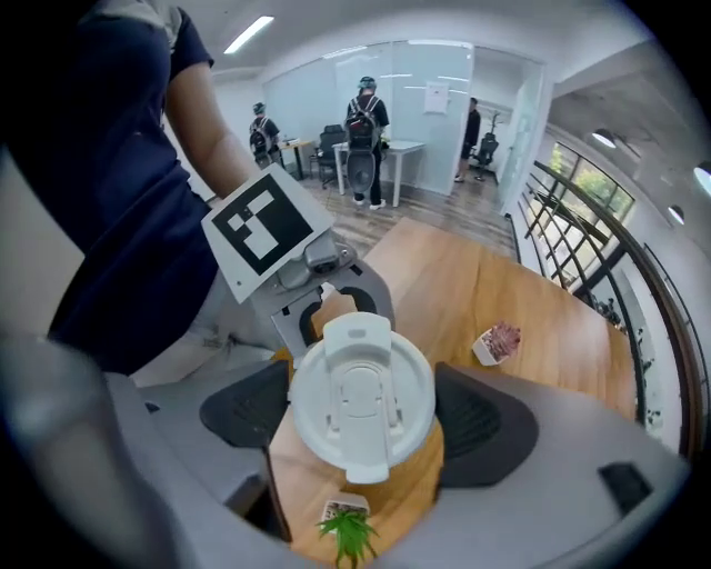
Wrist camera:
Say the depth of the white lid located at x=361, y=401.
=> I'd say 0.067 metres.
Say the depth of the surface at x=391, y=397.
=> I'd say 0.068 metres.
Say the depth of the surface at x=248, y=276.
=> I'd say 0.100 metres.
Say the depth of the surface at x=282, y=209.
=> I'd say 0.099 metres.
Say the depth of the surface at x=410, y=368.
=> I'd say 0.075 metres.
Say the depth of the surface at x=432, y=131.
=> I'd say 1.769 metres.
